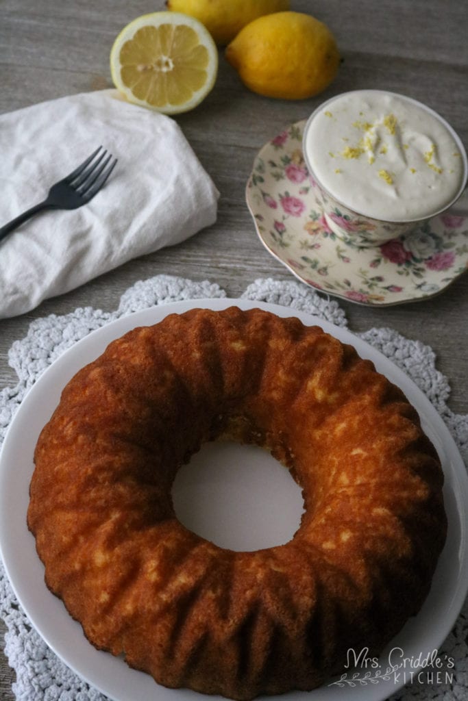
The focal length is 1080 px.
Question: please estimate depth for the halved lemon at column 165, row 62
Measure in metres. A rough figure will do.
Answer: That's 0.75 m.

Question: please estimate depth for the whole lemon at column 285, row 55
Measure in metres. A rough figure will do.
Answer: That's 0.76 m.

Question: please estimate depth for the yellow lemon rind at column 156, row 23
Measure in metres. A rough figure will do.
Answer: That's 0.74 m.

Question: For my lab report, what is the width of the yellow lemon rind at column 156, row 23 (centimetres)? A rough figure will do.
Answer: Maybe 7 cm.

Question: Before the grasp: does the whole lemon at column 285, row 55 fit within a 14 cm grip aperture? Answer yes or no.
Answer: Yes

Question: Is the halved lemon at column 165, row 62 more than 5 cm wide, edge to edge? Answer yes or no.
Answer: Yes

